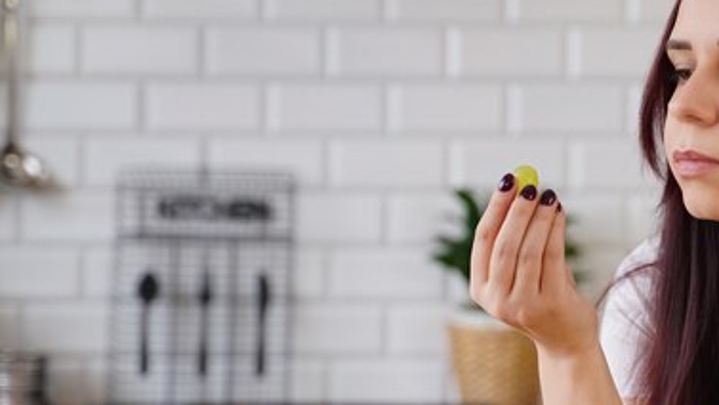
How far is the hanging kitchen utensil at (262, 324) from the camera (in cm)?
306.6
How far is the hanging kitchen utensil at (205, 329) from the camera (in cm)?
306.2
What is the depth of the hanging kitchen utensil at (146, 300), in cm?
303.9
